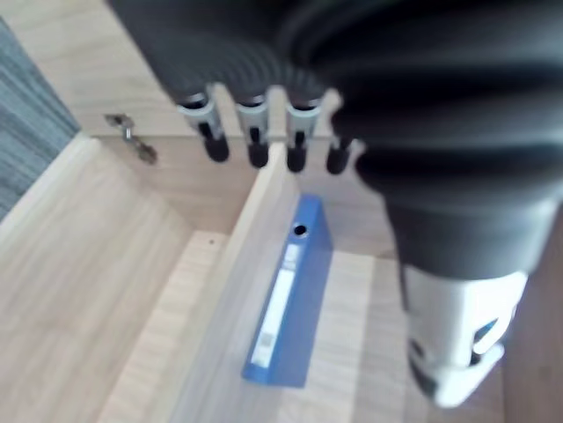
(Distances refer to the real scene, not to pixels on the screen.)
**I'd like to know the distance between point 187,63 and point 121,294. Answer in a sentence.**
The distance separating point 187,63 and point 121,294 is roughly 66.4 centimetres.

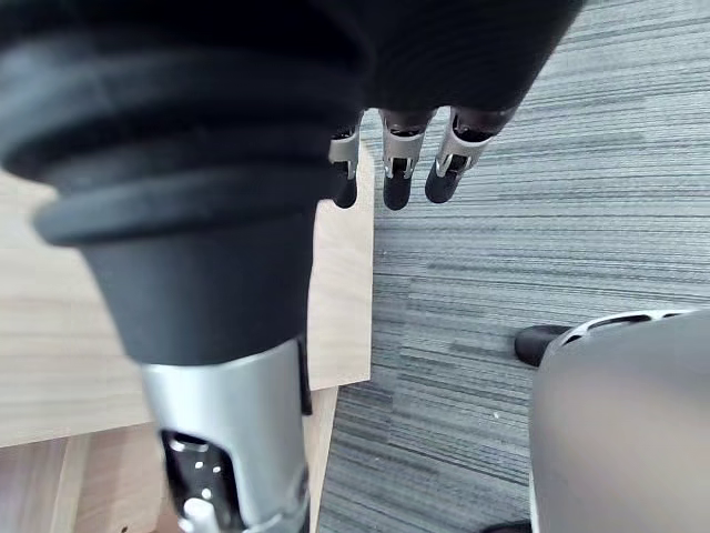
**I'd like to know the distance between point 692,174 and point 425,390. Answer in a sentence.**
The distance separating point 692,174 and point 425,390 is roughly 53.2 centimetres.

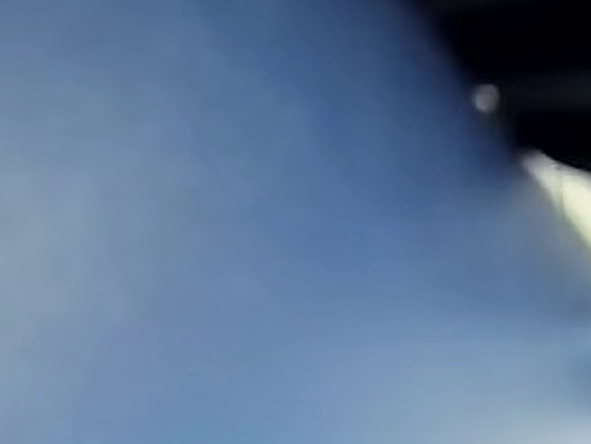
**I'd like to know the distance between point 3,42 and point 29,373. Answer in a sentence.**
The distance separating point 3,42 and point 29,373 is roughly 1.7 centimetres.

